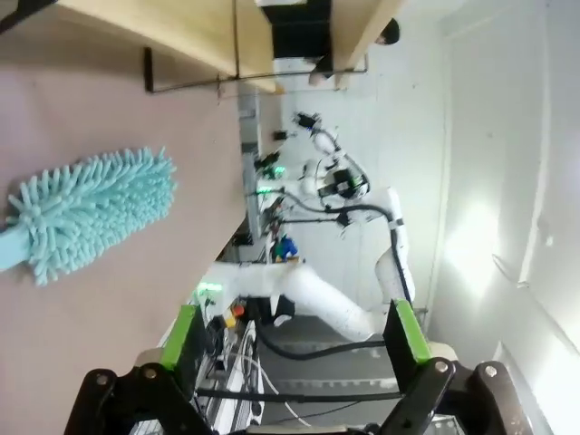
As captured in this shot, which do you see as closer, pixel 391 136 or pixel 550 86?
pixel 550 86

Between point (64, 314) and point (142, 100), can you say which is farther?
point (142, 100)

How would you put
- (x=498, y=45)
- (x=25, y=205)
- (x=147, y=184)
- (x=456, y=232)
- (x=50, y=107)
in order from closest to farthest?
(x=25, y=205) < (x=50, y=107) < (x=147, y=184) < (x=498, y=45) < (x=456, y=232)

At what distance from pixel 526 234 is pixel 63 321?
2965 millimetres

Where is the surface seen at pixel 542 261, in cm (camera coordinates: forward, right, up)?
(203.0, 206.3, -29.3)

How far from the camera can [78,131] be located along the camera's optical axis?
36.2cm

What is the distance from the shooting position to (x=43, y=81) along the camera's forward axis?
0.28 metres

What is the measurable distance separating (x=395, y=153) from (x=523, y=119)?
152.5 centimetres

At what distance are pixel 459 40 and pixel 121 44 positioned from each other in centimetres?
375.6

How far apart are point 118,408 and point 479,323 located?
3.56 meters

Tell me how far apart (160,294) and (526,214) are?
2787 mm

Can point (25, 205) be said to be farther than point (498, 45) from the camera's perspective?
No

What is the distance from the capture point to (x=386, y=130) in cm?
340.7

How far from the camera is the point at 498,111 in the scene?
247.6 cm

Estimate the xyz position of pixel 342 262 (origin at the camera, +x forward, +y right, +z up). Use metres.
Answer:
(3.805, 0.693, -0.443)

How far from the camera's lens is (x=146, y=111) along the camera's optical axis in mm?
580

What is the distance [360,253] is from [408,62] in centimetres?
228.2

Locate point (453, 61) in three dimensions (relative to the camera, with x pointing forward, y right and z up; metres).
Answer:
(3.110, 1.963, 1.882)

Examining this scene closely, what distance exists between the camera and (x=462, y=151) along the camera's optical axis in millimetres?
3168

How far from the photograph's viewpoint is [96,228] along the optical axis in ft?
1.17

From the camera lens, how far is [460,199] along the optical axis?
3250mm

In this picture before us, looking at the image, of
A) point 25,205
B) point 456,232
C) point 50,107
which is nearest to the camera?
point 25,205

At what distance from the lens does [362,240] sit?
3.72 m
